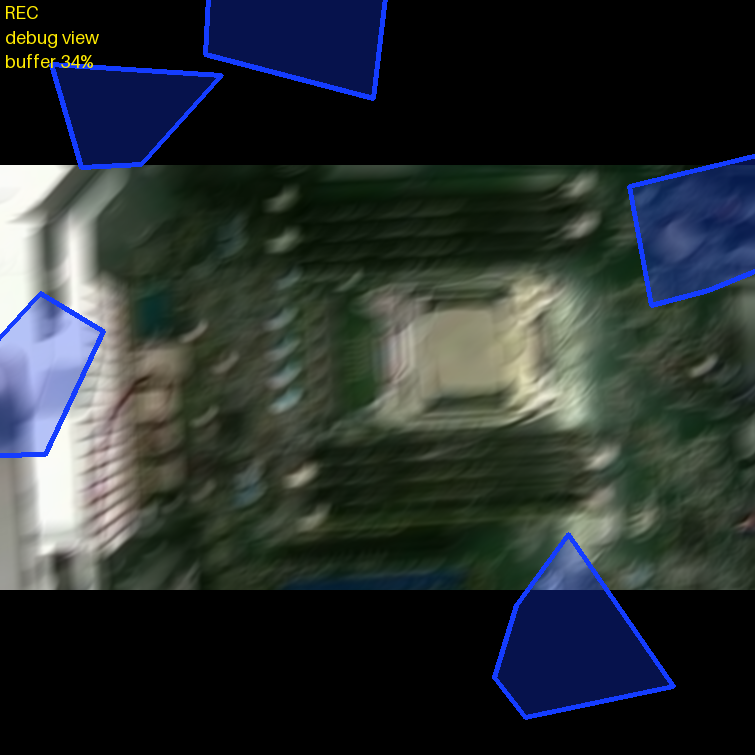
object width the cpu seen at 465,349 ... 42 mm
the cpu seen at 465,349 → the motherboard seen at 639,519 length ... 126 mm
